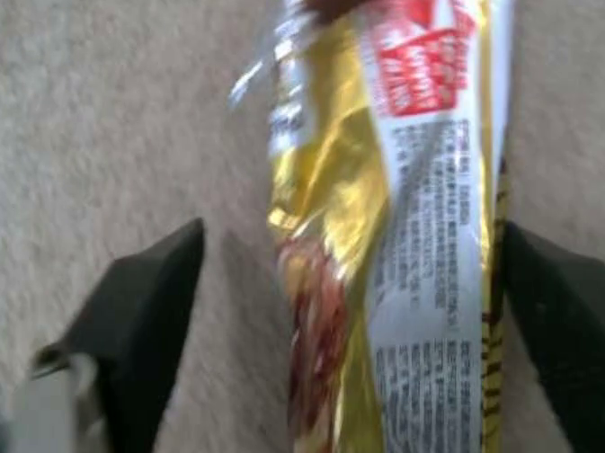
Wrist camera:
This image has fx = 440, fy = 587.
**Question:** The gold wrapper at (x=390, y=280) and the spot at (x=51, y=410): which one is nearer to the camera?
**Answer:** spot at (x=51, y=410)

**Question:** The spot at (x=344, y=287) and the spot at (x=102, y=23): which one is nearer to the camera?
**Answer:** spot at (x=344, y=287)

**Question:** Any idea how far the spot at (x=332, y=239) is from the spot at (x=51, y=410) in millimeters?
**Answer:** 70

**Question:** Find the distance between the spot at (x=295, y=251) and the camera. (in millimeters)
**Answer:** 120

